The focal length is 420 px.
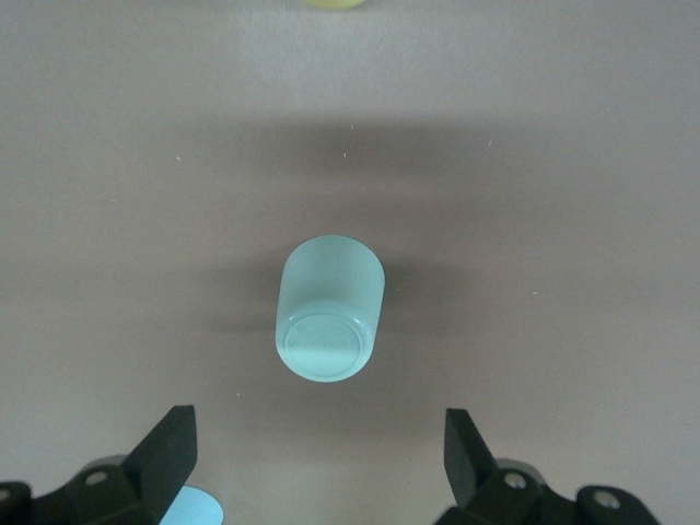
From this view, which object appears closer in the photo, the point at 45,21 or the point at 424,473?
the point at 45,21

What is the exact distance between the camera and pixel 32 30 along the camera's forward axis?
251 millimetres

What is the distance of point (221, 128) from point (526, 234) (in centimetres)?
21.9

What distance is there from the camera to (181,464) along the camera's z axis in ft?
0.448

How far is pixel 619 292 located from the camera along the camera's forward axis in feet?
1.032

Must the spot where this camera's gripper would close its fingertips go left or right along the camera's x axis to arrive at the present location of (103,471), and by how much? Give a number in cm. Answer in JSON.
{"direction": "left", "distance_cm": 5.4}

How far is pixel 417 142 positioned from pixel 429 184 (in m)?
0.029

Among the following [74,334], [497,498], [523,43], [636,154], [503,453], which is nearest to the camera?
[497,498]

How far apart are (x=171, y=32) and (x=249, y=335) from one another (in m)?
0.215

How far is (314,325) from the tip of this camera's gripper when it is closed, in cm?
7.6

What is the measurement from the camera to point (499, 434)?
0.374 m

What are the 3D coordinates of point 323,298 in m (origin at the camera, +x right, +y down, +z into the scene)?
(-0.017, 0.019, 0.238)

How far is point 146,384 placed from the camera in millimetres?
359

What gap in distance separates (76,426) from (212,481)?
0.135 m

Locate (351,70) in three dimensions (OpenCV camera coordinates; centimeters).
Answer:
(-0.1, -11.8, 25.7)

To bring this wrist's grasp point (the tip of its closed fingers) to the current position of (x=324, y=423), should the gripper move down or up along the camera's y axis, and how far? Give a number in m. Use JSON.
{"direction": "down", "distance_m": 0.081}

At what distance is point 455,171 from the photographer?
0.281 meters

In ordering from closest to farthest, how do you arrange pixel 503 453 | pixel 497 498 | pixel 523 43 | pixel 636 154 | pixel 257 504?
pixel 497 498 < pixel 523 43 < pixel 636 154 < pixel 503 453 < pixel 257 504

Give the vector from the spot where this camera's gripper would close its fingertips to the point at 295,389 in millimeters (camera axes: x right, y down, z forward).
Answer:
(-37, 47, 194)

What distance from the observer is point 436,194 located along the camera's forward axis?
0.287 meters

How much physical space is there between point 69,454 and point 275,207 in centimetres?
32.3

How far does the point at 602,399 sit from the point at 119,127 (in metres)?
0.425

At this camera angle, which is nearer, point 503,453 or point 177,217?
point 177,217

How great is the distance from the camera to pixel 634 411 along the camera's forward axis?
1.183 feet

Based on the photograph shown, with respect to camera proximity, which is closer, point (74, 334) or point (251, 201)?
point (251, 201)

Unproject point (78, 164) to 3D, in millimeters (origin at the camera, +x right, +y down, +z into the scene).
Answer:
(-186, -67, 283)

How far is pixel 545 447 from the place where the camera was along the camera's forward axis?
0.380 metres
